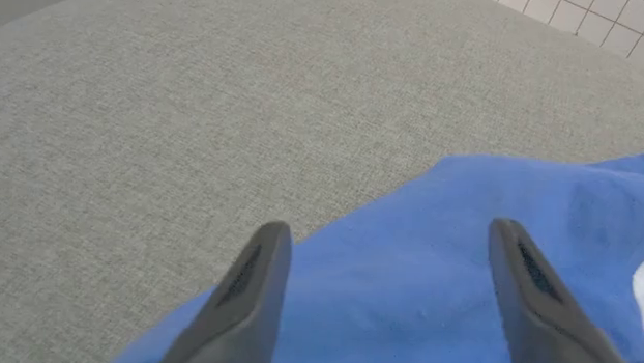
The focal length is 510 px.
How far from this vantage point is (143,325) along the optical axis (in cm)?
16.5

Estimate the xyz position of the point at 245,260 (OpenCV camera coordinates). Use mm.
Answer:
(-14, 15, 96)

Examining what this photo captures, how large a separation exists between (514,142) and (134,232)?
0.179 metres

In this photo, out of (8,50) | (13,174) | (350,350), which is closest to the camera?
(350,350)

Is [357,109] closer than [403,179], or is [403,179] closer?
[403,179]

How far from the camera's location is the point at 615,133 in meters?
0.272

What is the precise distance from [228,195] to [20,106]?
103mm

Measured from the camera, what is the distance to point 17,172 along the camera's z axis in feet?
0.666

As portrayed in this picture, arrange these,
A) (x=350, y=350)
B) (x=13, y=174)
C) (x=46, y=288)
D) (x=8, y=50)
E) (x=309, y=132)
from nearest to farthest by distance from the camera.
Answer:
(x=350, y=350), (x=46, y=288), (x=13, y=174), (x=309, y=132), (x=8, y=50)

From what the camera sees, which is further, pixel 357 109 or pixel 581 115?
pixel 581 115

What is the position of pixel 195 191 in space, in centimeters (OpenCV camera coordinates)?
(-4.8, 0.4, 20.3)

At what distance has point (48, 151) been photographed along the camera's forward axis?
8.34 inches

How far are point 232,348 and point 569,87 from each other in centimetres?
29.5

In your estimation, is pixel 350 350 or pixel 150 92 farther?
pixel 150 92

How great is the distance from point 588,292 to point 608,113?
161 millimetres

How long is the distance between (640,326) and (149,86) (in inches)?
9.05

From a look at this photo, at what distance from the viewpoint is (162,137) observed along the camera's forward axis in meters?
0.222

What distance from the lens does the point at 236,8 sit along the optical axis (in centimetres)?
31.5

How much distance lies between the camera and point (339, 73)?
273mm

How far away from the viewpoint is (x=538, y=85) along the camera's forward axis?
0.297 metres

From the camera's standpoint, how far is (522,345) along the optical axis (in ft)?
0.261

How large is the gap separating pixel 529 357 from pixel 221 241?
130 millimetres

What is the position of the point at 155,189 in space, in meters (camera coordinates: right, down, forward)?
(-0.063, 0.003, 0.202)
